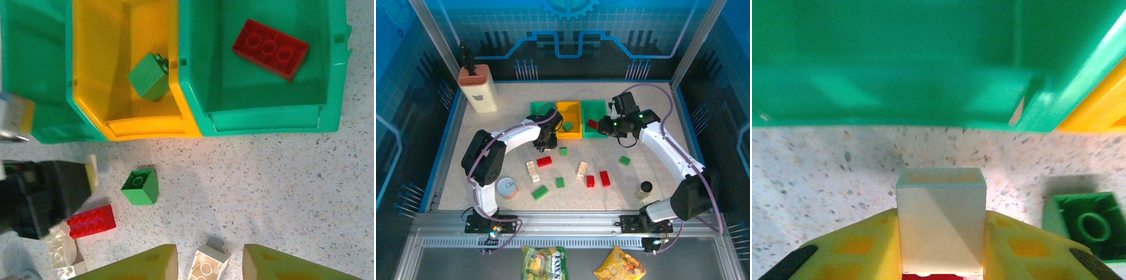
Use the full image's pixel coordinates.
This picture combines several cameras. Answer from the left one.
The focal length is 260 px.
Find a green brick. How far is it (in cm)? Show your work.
Position in the image: (150, 76)
Opposite edges: (138, 63), (167, 91)
Apparent size = √((167 − 138)² + (91 − 63)²) = 40 px
Physical size ≈ 4.2 cm
Distance from the camera = focal length × physical size / apparent size = 260 × 4.2 / 40 = 27.3 cm
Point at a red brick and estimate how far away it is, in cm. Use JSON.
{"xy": [271, 46], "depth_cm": 23.9}
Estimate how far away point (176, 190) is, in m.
0.304
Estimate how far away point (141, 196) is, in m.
0.295
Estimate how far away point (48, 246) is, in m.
0.363
